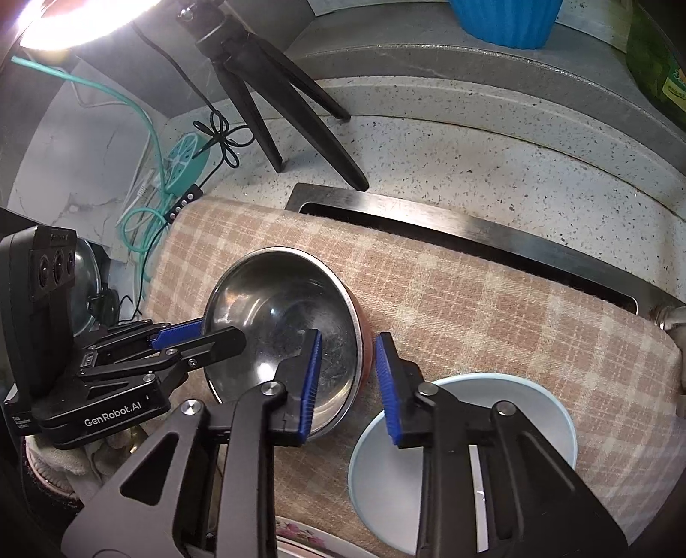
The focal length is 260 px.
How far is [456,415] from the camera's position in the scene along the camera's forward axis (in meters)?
0.066

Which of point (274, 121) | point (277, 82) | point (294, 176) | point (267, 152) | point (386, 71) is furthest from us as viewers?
point (274, 121)

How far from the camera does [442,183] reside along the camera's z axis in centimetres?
20.8

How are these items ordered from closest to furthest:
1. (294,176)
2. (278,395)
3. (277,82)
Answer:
(278,395) < (277,82) < (294,176)

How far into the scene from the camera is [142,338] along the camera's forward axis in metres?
0.140

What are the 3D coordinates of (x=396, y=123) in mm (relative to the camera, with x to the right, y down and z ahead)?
(54, -151, 238)

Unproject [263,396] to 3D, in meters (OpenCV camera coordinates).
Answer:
(-0.025, 0.039, 0.073)

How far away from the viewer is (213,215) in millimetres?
265

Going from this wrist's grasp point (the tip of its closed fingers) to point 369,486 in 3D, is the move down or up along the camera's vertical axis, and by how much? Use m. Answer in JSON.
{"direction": "down", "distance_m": 0.072}

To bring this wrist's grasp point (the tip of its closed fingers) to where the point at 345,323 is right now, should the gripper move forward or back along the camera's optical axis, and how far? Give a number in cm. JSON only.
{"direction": "forward", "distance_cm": 2.5}

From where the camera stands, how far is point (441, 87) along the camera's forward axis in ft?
0.577

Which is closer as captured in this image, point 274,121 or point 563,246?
point 563,246

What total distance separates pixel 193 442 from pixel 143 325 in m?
0.152

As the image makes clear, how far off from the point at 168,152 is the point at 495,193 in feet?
1.895

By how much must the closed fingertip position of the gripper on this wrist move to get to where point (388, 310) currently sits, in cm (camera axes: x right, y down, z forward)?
(2.8, -1.1, 4.2)

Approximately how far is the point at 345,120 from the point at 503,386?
0.940 ft

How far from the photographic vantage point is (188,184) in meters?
0.351

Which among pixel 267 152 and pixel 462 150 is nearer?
pixel 462 150

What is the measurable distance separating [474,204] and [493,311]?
0.094m

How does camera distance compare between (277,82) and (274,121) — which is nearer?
(277,82)

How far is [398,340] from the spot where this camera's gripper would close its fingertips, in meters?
0.050

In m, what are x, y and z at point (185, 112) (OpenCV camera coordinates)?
(-0.295, -0.295, 0.361)

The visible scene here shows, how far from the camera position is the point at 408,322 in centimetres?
16.5

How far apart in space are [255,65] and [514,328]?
9.25 inches

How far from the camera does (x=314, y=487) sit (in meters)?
0.159

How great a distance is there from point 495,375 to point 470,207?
14.9cm

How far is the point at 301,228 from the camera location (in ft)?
0.713
